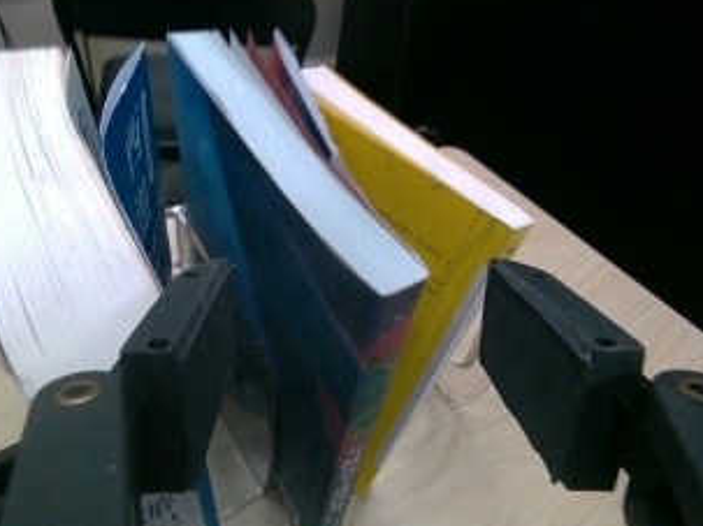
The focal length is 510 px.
Prompt: Estimate depth: the dark blue book seen at 305,334. A rough figure will do.
Response: 0.18 m.

Prompt: Estimate how far from the lens the white-paged book seen at 40,218 is. A rough figure will do.
Response: 0.12 m.

Prompt: Work out how far the yellow book seen at 423,218 is from the camera's viewpoint. A rough figure will do.
Response: 0.21 m.

Prompt: How far is the point at 284,283 from me, looking through this camera? A rough figure will do.
Response: 0.18 m.

Prompt: Looking at this photo, is the point at 351,212 or the point at 295,411 farther from where the picture was taken?
Response: The point at 295,411.

Prompt: Say which is more distant from the camera: the point at 611,418 or the point at 402,448.
Response: The point at 402,448.

Prompt: Depth to the point at 511,353, please. A rough figure will do.
Response: 0.09 m.

